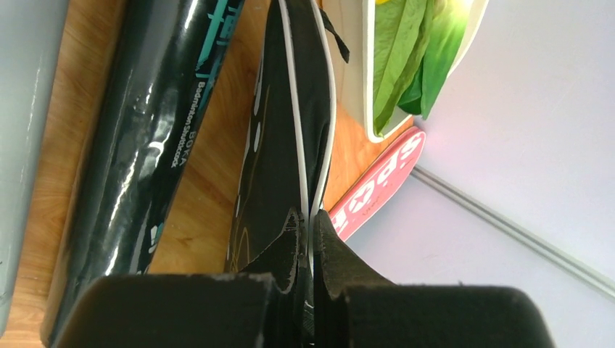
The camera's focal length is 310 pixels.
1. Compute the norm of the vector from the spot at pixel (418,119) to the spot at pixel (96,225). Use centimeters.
72.5 cm.
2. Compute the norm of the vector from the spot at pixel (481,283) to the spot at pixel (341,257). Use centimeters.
87.4 cm.
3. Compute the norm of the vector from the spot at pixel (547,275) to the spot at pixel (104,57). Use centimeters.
99.1 cm.
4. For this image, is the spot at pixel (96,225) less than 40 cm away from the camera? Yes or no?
Yes.
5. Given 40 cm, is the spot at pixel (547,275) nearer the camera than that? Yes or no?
No.
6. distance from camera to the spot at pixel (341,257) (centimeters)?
8.8 cm.
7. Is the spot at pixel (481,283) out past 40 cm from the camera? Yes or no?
Yes.
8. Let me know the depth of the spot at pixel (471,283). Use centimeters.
81.1 cm.
